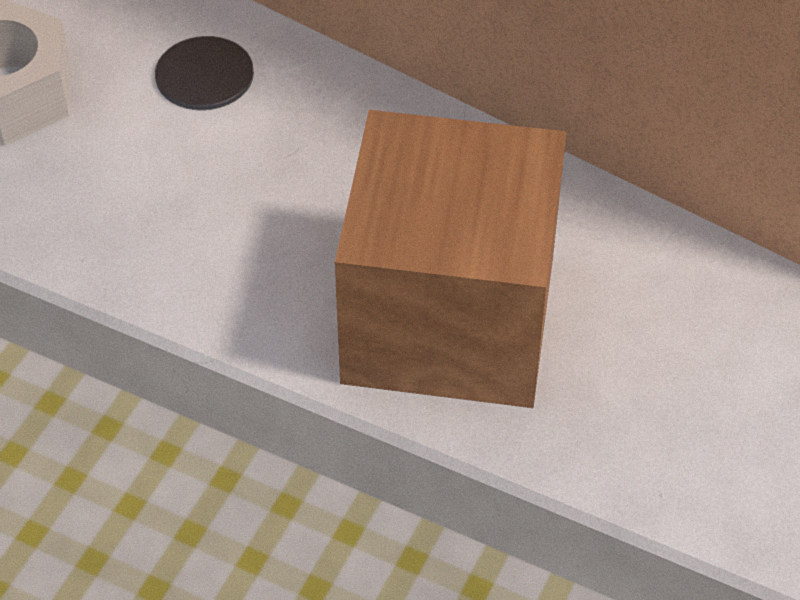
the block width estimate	4.5 cm
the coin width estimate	2.6 cm
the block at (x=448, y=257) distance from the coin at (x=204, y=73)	12.3 cm
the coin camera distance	47.9 cm
